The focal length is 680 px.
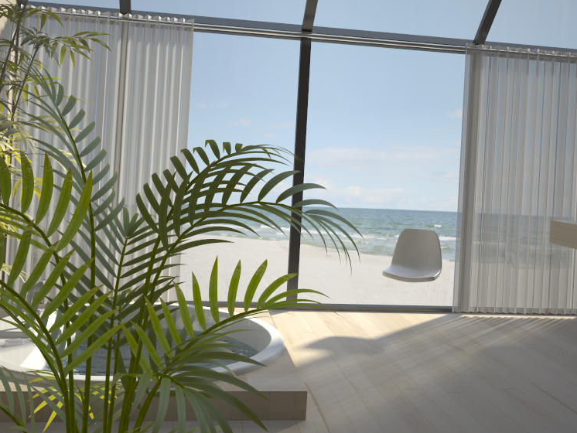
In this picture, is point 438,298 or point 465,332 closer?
point 465,332

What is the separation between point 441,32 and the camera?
49.6 feet

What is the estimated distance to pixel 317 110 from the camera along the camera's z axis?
15400 millimetres

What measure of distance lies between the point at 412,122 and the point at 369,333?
11321 mm

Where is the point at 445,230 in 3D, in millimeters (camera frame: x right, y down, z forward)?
(3549, 319, 15438)

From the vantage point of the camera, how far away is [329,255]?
15.7 meters

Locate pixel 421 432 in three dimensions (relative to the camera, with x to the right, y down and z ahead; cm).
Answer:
(57, 91, 298)

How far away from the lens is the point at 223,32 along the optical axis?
16.5 feet

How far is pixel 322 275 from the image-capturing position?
1570 cm

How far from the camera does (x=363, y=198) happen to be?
1555cm

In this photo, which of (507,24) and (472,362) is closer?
(472,362)

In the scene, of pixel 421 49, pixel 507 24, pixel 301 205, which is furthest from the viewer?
pixel 507 24

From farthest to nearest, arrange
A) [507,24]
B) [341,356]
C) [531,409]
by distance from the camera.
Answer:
[507,24] > [341,356] > [531,409]

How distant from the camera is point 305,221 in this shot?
15.6 m

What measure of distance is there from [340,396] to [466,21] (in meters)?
13.3

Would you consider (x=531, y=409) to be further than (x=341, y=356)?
No

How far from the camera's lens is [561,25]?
14675 millimetres

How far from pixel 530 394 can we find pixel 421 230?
1.72 meters

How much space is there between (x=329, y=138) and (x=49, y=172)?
14.4 metres

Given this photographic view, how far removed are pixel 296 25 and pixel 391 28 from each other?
10753 millimetres

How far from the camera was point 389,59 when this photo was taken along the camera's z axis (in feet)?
50.1

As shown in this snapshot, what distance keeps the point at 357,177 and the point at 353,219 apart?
3.13ft

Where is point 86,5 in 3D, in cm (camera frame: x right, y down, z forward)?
(-420, -438, 1398)
